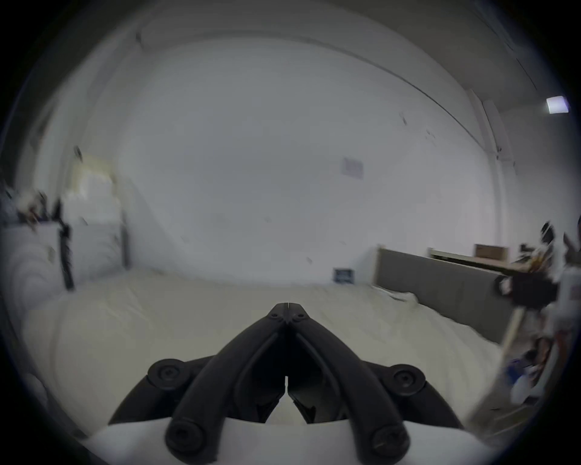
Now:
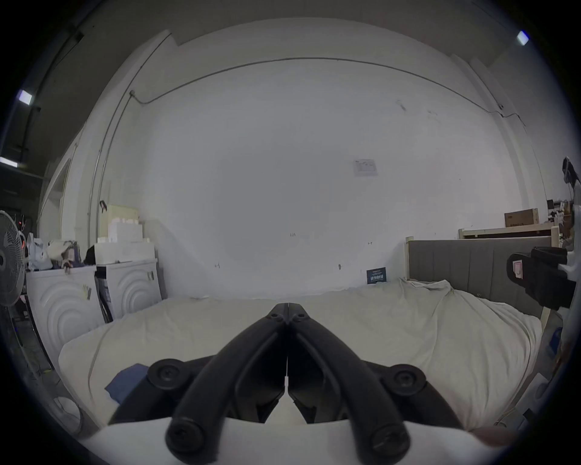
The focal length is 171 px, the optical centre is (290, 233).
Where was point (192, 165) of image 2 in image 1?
[179, 129]
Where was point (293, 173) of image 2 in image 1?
[282, 159]
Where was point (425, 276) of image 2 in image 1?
[392, 286]
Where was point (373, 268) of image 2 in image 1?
[341, 268]
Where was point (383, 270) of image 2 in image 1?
[351, 271]
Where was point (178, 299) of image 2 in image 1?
[142, 271]
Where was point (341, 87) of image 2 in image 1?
[350, 87]
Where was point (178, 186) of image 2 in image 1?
[160, 148]
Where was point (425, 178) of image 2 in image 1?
[408, 193]
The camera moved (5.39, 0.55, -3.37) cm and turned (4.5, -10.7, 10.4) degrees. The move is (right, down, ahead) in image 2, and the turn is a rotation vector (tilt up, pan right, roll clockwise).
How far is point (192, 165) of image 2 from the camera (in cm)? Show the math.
Same point in image 1: (179, 129)
Lens distortion: too large to triangulate
Depth ≈ 135.6 cm
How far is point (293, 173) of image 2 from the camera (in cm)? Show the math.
Same point in image 1: (282, 159)
Lens distortion: small
Without the rotation = (282, 159) rotated by (-4.5, 10.7, -10.4) degrees = (302, 174)
Shift in x = 302 - 293 = 9 px, too small to triangulate
Depth ≈ 132.6 cm
